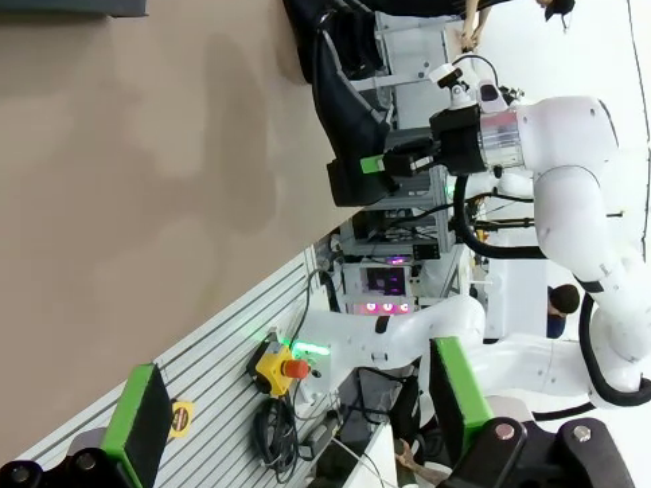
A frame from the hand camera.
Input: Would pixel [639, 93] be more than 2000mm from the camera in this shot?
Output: yes
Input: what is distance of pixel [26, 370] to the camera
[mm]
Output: The camera sees pixel [26, 370] at a depth of 370mm.
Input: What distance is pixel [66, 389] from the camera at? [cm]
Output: The estimated depth of pixel [66, 389] from the camera is 40.9cm.
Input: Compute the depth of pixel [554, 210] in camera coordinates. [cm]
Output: Looking through the camera, pixel [554, 210] is about 58.0cm away.
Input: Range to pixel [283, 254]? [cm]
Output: Pixel [283, 254] appears at a camera distance of 78.0cm.
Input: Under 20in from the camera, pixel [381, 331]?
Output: no
